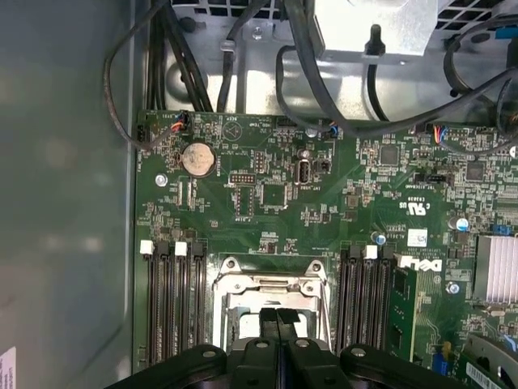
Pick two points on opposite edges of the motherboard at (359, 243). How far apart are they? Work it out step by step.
Physical size ≈ 24.2 cm
Edge pixels: (135, 240), (509, 245)
Apparent size = √((509 - 135)² + (245 - 240)²) = 374 px
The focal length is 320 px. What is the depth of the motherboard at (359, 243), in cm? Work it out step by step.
Distance = focal length × physical size / apparent size = 320 × 24.2 / 374 = 20.7 cm
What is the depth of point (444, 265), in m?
0.21
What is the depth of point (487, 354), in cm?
17.9
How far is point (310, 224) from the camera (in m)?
0.21
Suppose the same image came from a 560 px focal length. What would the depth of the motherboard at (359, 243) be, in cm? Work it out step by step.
Distance = focal length × physical size / apparent size = 560 × 24.2 / 374 = 36.2 cm
